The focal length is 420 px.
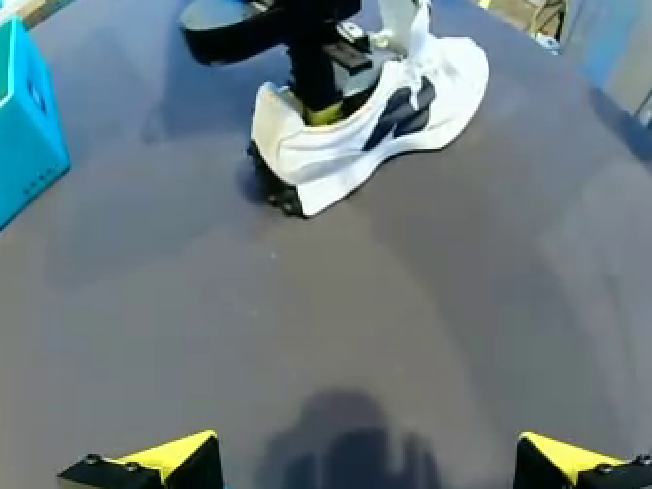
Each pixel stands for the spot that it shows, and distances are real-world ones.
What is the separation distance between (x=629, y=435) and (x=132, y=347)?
45.3 cm

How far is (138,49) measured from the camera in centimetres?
57.2

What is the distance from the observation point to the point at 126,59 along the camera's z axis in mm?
563

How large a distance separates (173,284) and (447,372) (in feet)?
0.832

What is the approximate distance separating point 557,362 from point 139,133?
1.696 ft

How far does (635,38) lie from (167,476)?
0.919 m

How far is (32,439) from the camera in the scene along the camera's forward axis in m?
0.301

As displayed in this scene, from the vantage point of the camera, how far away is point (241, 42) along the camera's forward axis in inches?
8.68

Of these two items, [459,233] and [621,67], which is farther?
[621,67]

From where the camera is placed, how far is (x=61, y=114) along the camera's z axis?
1.706 ft

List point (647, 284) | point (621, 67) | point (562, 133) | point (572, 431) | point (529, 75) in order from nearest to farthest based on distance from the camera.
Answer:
point (572, 431) → point (647, 284) → point (562, 133) → point (529, 75) → point (621, 67)

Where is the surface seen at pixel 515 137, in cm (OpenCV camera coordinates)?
(20.8, -12.4, 41.8)

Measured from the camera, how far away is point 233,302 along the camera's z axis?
351mm

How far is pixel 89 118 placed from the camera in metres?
0.502

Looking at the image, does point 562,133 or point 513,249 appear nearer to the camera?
point 513,249

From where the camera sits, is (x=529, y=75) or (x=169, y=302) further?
(x=529, y=75)

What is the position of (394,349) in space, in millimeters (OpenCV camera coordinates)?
(54, 84, 321)

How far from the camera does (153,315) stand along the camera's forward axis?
0.352 m

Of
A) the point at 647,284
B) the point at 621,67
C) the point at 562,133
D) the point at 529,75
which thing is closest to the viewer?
the point at 647,284

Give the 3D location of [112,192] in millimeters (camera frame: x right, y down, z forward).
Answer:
(-245, -63, 428)

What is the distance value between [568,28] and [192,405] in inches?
40.67

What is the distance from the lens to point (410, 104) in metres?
0.359

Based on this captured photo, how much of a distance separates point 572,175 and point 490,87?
154mm
